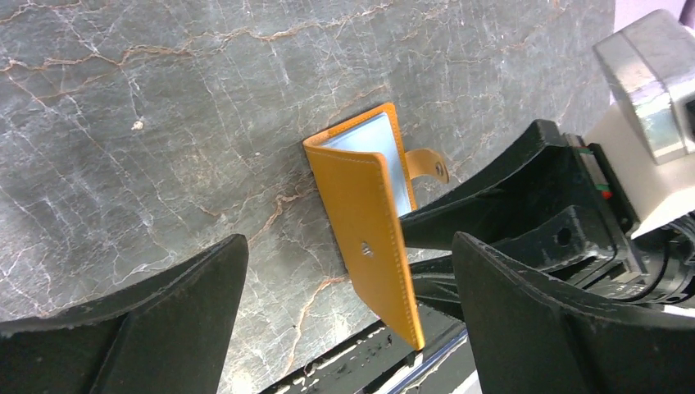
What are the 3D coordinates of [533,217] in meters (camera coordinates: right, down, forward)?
(0.096, 0.011, 0.188)

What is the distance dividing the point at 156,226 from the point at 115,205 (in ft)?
0.063

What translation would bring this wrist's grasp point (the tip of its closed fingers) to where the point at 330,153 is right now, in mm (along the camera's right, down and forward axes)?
(-10, -42, 34)

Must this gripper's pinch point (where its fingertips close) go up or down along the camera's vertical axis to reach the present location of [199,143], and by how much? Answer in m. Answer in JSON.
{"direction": "up", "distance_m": 0.045}

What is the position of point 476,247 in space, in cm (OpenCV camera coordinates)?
(4.3, 1.7, 12.4)

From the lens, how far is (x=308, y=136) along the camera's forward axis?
214mm

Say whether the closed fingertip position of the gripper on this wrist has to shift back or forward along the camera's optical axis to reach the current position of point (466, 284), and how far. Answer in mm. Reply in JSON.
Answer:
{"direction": "back", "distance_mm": 19}

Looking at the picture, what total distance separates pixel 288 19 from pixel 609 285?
8.20 inches

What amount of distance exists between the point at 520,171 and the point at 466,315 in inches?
3.44

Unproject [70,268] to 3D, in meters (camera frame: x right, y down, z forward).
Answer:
(-0.117, 0.029, 0.145)

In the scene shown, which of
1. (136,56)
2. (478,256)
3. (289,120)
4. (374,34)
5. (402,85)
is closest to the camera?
(478,256)

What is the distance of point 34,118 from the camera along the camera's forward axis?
0.437 feet

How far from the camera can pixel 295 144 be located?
209 millimetres

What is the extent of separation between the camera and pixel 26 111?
0.431ft

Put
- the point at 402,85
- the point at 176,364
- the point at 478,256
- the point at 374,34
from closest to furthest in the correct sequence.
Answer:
the point at 176,364
the point at 478,256
the point at 374,34
the point at 402,85

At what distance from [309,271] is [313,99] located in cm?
10.6

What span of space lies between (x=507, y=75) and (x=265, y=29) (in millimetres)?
276

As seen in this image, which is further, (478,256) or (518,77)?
(518,77)

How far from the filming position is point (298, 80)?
8.12 inches

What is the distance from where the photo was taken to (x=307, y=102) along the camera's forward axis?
212 millimetres

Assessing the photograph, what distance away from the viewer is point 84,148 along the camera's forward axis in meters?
0.144

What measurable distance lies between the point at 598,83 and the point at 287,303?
0.611 metres

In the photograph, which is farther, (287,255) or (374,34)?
(374,34)

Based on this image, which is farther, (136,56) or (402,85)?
(402,85)

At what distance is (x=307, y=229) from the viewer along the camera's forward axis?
0.725 feet

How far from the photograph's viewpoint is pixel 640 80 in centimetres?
11.9

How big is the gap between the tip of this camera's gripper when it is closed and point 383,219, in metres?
0.022
